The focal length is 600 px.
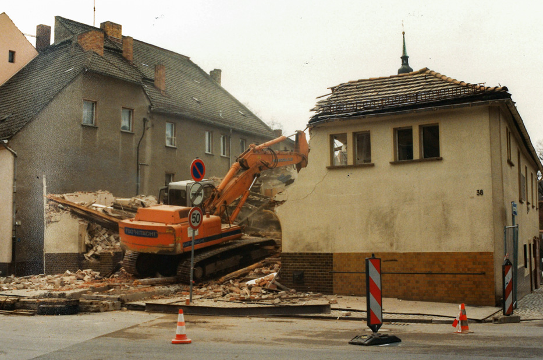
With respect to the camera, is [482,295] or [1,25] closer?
[482,295]

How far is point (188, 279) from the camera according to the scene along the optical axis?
1820 cm

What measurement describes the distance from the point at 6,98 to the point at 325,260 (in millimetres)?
20971

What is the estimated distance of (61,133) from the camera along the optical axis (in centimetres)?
2762

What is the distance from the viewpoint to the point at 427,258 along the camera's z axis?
50.7ft

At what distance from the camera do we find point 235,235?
20.7m

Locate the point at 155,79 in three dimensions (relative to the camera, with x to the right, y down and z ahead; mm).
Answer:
(-6902, -5952, 35598)

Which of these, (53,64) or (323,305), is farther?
(53,64)

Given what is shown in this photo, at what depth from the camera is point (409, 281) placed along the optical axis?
51.0 ft

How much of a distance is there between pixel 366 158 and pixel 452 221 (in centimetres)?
303

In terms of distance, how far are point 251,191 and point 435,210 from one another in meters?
13.9

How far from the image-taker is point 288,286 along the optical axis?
55.7 feet

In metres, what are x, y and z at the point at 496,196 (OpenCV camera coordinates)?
(5.60, 0.40, 15.01)

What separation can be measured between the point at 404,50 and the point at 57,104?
20184 mm

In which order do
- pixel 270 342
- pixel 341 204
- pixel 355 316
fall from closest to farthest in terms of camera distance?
pixel 270 342, pixel 355 316, pixel 341 204

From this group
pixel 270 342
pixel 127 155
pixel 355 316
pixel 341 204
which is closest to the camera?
pixel 270 342

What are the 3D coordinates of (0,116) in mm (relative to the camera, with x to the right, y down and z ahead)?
(-12989, -3052, 28698)

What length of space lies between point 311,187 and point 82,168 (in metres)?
14.9

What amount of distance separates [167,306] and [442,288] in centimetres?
682

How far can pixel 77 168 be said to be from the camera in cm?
2805

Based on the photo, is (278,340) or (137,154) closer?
(278,340)

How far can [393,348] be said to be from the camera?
8446 mm

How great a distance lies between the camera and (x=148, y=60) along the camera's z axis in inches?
1484
